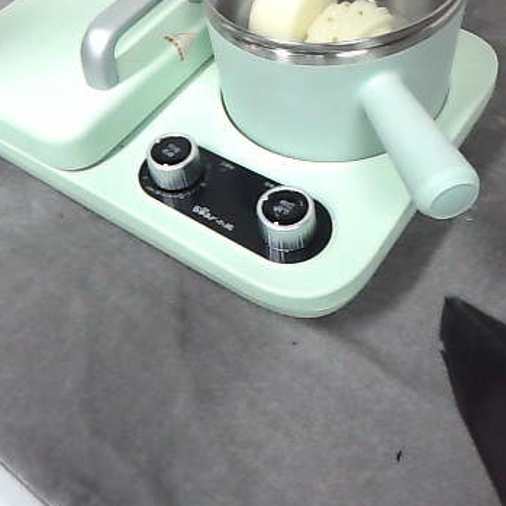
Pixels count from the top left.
Prompt: how far do the fingers have to go forward to get to the small mint-green cylindrical steamer pot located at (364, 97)
Response: Looks like 241 mm.

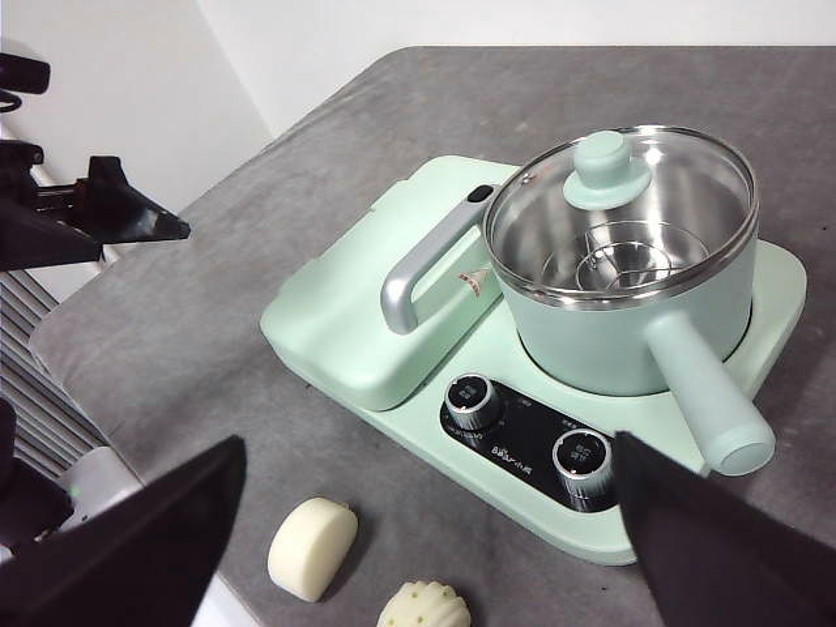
Prompt: how far do the fingers have to go forward to get to the steel pot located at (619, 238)
Response: Looks like 251 mm.

